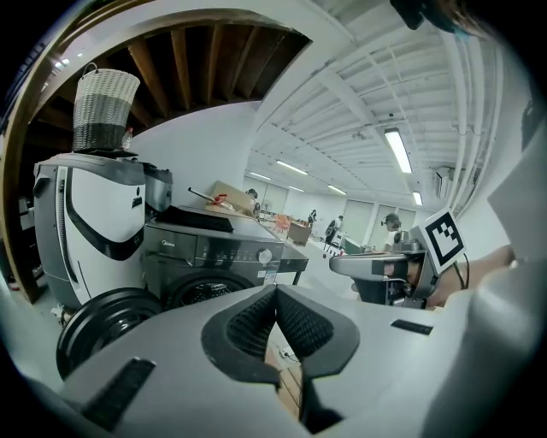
**Judging from the image, how far is point [269, 142] from point [249, 203] (m)? Leave out the unit.**
2.23

**point [372, 200] further than 1.9 m from cam
(Y/N)**
Y

**Checking: how far is point [249, 203] from my camera right now (m)? Leave out the unit.**
1.95

**Estimate how far from the lens point [279, 121] is. Give it in m. Leave out the unit.**
2.22

**How far from the camera would you say point [368, 220] is (m)? Leave out the unit.**
4.76

**Of the two, point [269, 142] and point [252, 159], which is closest to the camera?**
point [269, 142]

